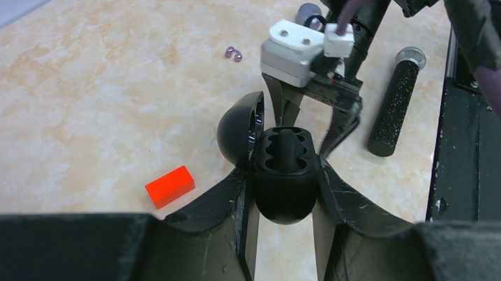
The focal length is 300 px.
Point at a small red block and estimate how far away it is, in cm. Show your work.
Position in the image: (174, 185)
Endpoints: (164, 175), (176, 197)
Size in pixels = √((176 − 164)² + (197 − 175)²) = 25 px
Physical size ≈ 2.9 cm
Distance from the camera = focal length × physical size / size in pixels = 300 × 2.9 / 25 = 34.8 cm
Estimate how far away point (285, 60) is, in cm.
22.8
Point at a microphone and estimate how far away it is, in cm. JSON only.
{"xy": [409, 59], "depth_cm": 51.7}
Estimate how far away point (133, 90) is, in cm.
44.8
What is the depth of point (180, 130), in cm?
42.2
